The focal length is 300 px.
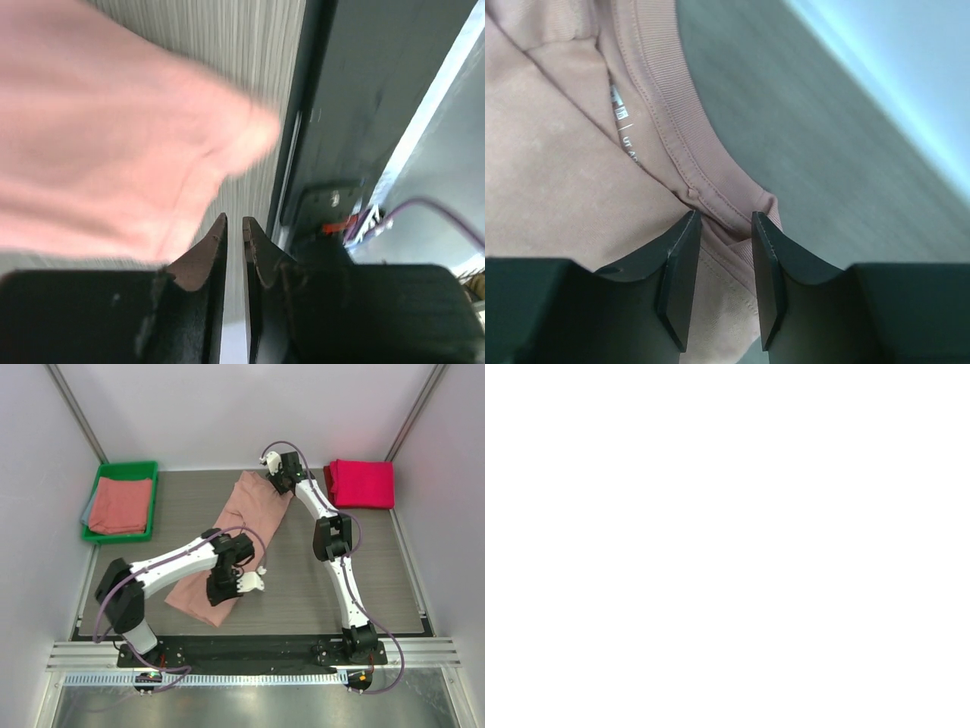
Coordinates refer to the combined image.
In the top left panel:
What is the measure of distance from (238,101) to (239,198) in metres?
0.106

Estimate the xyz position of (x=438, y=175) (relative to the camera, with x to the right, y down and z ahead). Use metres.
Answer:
(0.234, -0.011, 0.353)

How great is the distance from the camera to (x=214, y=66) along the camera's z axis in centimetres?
18.9

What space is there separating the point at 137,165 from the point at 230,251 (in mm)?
173

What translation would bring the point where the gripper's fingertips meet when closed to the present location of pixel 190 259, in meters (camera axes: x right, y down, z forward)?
(-0.013, 0.005, -0.059)

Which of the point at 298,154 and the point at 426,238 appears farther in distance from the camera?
the point at 426,238

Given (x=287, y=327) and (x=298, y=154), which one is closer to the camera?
(x=287, y=327)

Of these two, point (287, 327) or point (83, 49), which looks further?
point (83, 49)

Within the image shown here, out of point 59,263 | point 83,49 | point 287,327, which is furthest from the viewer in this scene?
point 59,263

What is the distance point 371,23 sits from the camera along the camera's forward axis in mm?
192

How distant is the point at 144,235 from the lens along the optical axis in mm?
291

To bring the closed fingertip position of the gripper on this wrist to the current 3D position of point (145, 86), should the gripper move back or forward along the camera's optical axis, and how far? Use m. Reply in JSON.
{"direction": "forward", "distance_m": 0.037}

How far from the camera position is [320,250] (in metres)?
0.338

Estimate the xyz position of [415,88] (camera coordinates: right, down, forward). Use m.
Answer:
(0.141, -0.078, 0.243)

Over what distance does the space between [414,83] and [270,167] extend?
13.5cm

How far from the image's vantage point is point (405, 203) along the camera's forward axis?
381 millimetres

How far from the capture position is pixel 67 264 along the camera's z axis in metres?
0.291

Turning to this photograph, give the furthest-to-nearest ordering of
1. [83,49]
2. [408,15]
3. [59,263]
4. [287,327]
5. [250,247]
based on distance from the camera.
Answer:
[59,263]
[408,15]
[83,49]
[250,247]
[287,327]

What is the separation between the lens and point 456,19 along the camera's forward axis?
0.679ft

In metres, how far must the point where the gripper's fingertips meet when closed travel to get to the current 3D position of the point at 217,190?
0.127

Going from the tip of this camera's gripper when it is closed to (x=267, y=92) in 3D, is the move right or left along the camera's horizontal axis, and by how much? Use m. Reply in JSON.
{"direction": "right", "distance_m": 0.021}

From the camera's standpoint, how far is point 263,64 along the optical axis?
0.197 m

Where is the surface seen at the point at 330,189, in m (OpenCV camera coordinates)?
(0.092, 0.007, 0.316)

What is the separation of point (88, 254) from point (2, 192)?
103 mm

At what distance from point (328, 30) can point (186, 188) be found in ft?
0.532

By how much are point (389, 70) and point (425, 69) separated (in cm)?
3.4

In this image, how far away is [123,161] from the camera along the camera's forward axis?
22.2 centimetres
